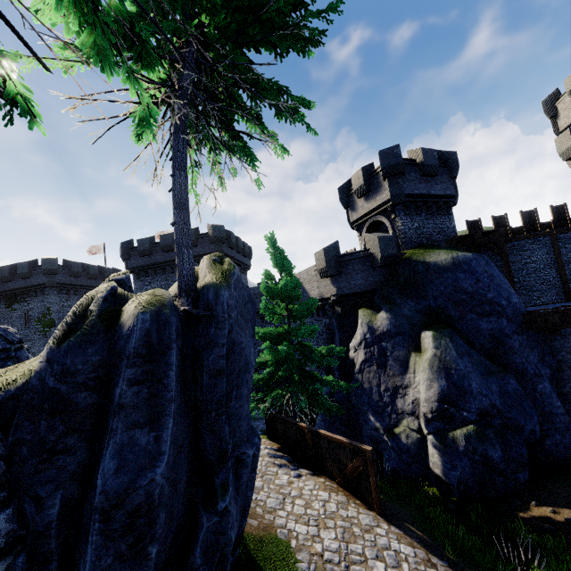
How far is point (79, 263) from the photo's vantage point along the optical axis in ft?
115

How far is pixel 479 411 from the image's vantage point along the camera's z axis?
1149 cm

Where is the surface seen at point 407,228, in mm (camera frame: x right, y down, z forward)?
(8071, -3755, 18922)

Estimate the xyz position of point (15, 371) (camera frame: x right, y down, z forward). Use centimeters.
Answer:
(-350, 111, 370)

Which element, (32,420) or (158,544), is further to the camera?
(32,420)

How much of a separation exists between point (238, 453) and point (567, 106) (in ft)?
120

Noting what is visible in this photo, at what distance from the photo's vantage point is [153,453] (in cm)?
279

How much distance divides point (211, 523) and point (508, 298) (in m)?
17.1

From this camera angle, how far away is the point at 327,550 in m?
7.50

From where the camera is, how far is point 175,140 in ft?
16.4

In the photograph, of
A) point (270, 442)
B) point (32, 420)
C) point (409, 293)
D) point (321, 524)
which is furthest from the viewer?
point (409, 293)

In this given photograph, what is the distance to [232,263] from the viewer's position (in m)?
5.00

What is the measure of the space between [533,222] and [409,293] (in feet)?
47.2

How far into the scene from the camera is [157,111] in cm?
235

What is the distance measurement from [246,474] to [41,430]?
8.94ft

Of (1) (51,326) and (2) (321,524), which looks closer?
(2) (321,524)

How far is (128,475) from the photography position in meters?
2.62

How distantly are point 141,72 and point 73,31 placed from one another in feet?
8.76

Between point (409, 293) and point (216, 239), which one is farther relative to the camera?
point (216, 239)

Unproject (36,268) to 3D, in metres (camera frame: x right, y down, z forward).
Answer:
(-27.95, -1.95, 32.00)

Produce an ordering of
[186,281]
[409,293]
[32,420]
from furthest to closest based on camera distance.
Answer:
[409,293]
[186,281]
[32,420]

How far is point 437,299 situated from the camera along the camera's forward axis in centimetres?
1531

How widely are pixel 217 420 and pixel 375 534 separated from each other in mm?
7469
